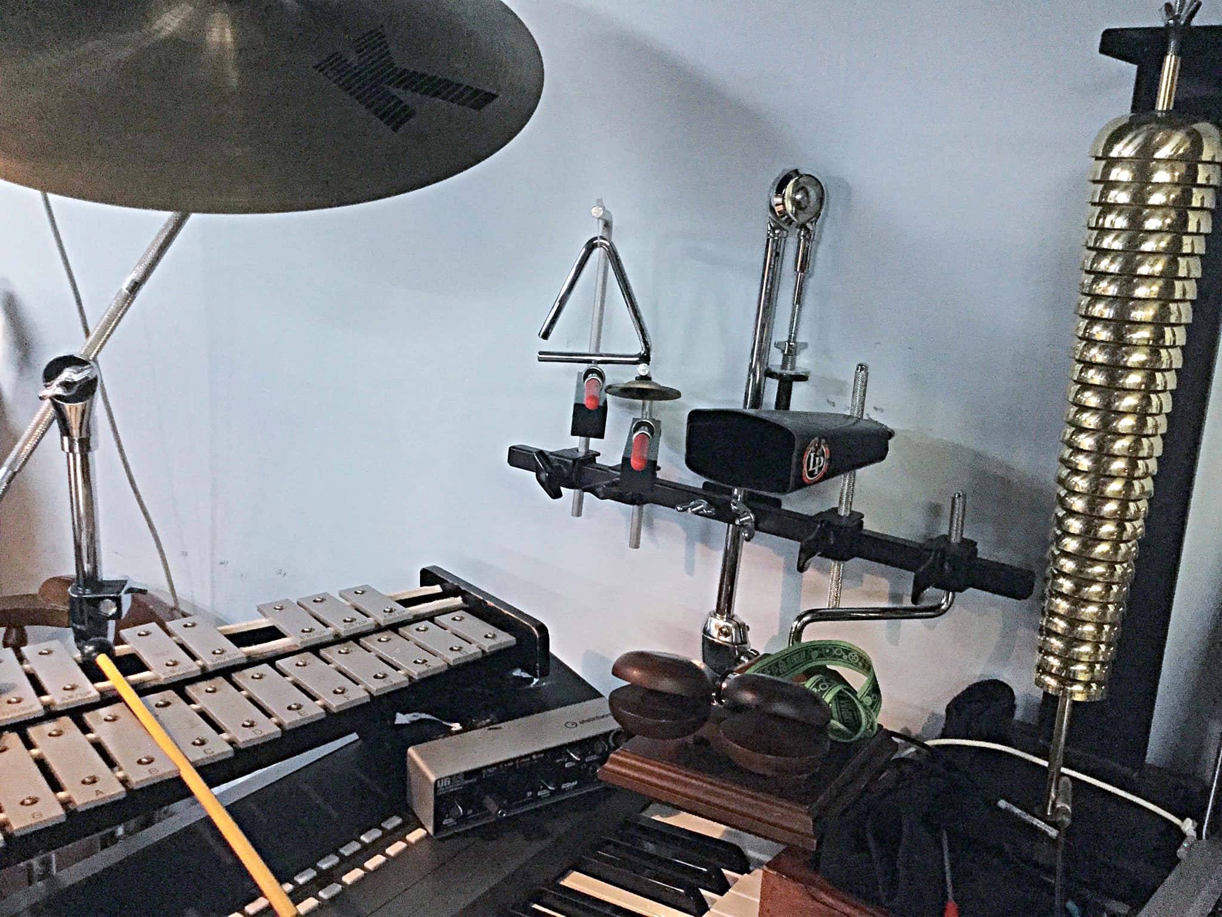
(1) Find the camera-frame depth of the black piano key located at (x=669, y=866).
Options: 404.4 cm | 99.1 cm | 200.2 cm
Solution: 99.1 cm
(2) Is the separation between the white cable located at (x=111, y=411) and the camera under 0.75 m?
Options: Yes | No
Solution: No
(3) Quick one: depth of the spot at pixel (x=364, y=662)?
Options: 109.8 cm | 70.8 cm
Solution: 109.8 cm
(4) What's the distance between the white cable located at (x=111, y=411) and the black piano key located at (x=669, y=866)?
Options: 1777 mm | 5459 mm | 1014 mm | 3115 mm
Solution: 1014 mm
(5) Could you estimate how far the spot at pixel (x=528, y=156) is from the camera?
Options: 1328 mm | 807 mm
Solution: 1328 mm
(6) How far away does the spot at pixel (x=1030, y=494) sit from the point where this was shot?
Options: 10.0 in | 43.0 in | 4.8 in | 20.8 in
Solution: 43.0 in
